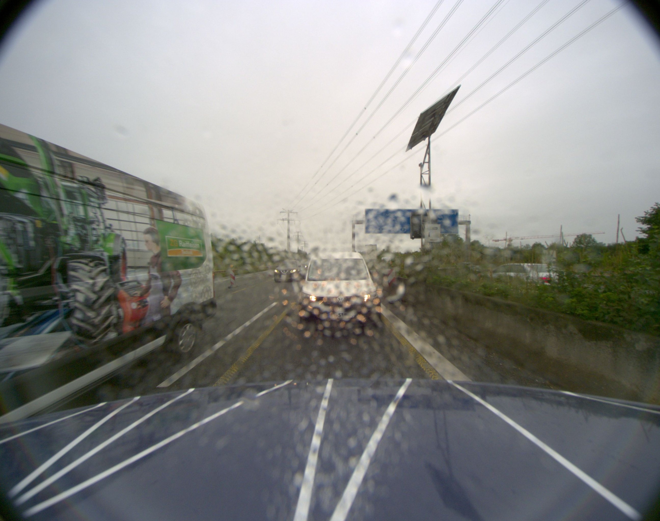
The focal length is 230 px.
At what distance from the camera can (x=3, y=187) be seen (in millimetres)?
1749

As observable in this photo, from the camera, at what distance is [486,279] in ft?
20.2

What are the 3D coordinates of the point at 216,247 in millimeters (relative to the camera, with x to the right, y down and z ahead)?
(-22060, -2995, 44680)

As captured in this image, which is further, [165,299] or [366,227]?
[366,227]

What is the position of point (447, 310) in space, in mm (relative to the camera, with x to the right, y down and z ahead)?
(2690, 1108, 5392)

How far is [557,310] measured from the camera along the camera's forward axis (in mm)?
2956

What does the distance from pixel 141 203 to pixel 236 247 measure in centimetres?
4795

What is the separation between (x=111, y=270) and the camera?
8.17ft

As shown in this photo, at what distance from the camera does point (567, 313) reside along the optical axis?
2944 mm

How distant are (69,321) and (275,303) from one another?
746 cm

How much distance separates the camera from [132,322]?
2.69 m

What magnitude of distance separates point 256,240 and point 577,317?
80068mm

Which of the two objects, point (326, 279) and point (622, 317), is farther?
point (326, 279)

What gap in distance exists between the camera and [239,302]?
988 centimetres

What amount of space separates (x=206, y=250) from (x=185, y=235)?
0.72m

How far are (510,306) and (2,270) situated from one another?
19.5 ft

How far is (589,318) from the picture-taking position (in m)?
2.58

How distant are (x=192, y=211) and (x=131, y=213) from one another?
1.39 metres

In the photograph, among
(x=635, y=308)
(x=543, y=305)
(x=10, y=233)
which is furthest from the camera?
(x=543, y=305)

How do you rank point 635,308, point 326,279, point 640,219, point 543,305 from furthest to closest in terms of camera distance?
point 640,219 > point 326,279 > point 543,305 > point 635,308

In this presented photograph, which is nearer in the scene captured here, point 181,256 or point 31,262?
point 31,262

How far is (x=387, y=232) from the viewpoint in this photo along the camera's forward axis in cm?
3975

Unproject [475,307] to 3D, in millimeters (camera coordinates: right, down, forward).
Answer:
(2703, 837, 4358)
